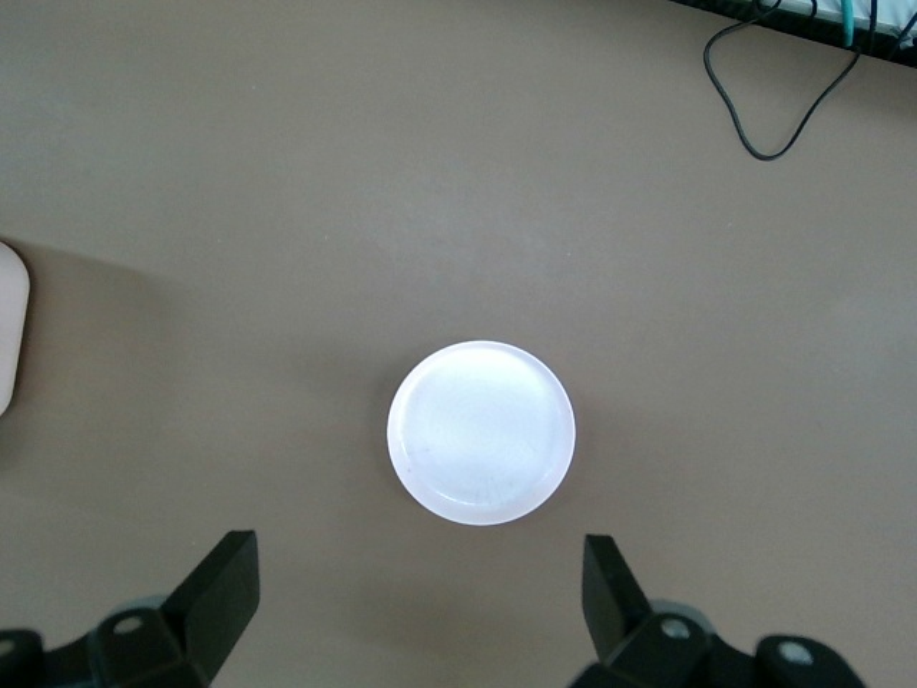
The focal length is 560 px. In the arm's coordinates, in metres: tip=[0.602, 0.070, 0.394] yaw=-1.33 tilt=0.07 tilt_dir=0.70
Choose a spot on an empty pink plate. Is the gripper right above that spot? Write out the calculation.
Empty pink plate: pixel (482, 430)
Going straight down, the gripper lands at: (459, 384)
Gap right in the picture ≈ 0.023 m
Gap up in the picture ≈ -0.047 m
Picture right, in the arm's axes = (cos(yaw), sin(yaw)) = (cos(-1.33), sin(-1.33)) = (0.238, -0.971)
Picture up, in the arm's axes = (-sin(yaw), cos(yaw)) = (0.971, 0.238)
Move = gap right × picture right + gap up × picture up = 0.023 × (0.238, -0.971) + (-0.047) × (0.971, 0.238) = (-0.040, -0.034) m
Target = tip + move = (0.602, 0.070) + (-0.040, -0.034) = (0.562, 0.036) m
Length of the move = √((-0.040)² + (-0.034)²) = 0.052 m
Lined up (within 0.02 m)? 0.052 ≥ 0.02, so no
